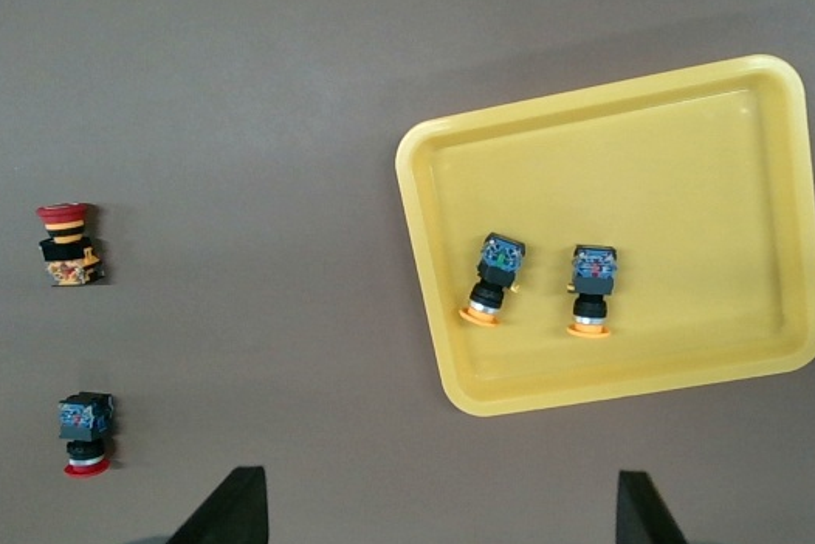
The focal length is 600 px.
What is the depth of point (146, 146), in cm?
55.0
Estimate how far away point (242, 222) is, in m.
0.56
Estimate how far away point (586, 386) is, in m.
0.53
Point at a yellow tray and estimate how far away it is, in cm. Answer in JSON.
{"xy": [679, 171], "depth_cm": 51.2}
